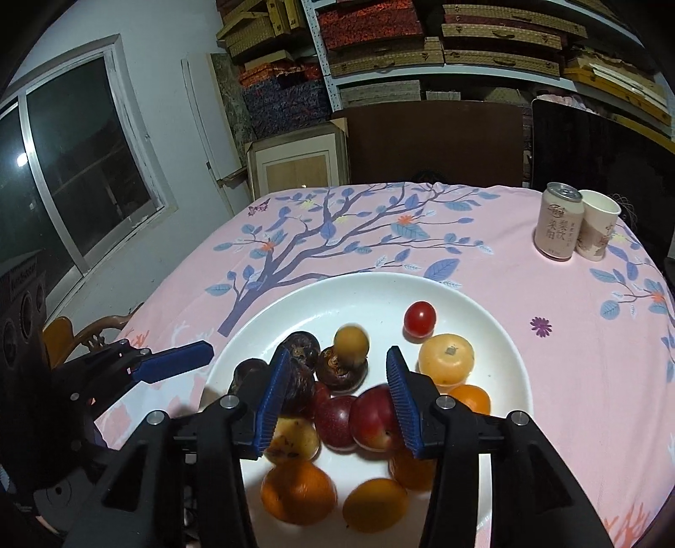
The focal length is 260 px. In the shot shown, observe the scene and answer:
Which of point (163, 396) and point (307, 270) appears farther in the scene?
point (307, 270)

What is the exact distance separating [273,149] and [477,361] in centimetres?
145.0

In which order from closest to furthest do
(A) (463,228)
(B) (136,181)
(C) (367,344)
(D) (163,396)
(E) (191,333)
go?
(C) (367,344)
(D) (163,396)
(E) (191,333)
(A) (463,228)
(B) (136,181)

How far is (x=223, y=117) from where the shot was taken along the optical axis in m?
1.183

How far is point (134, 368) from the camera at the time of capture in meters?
0.117

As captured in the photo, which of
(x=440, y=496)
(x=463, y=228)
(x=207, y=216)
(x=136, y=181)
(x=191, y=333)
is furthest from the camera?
(x=207, y=216)

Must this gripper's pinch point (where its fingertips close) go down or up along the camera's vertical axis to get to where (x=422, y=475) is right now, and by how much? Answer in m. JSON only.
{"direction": "down", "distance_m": 0.070}

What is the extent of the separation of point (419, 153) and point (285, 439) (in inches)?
47.50

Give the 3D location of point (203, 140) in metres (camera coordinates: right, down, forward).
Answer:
(-0.760, -0.824, 1.136)

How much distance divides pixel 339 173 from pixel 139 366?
1.243 m

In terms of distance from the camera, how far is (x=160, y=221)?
1067 millimetres

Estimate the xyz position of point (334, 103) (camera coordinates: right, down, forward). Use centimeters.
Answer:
(-2.6, -92.4, 107.1)

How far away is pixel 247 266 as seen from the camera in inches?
15.49

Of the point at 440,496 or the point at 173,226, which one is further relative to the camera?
the point at 173,226

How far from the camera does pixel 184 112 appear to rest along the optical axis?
967mm

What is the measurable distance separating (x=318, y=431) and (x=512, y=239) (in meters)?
0.341

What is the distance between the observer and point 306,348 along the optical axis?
0.215 meters

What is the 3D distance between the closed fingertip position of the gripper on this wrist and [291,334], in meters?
0.108

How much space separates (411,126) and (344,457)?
1.216m

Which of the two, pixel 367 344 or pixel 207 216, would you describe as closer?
pixel 367 344

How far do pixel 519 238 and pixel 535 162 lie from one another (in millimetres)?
856

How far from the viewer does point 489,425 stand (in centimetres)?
6.9

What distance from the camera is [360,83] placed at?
960mm

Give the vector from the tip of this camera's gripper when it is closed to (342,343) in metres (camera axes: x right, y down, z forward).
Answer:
(0.001, 0.003, 0.051)

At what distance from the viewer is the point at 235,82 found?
1.139m

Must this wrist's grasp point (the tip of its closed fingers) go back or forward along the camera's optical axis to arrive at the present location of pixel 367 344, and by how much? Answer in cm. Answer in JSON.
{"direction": "forward", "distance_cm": 5.4}

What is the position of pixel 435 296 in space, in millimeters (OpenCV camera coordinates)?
(88, 9, 228)
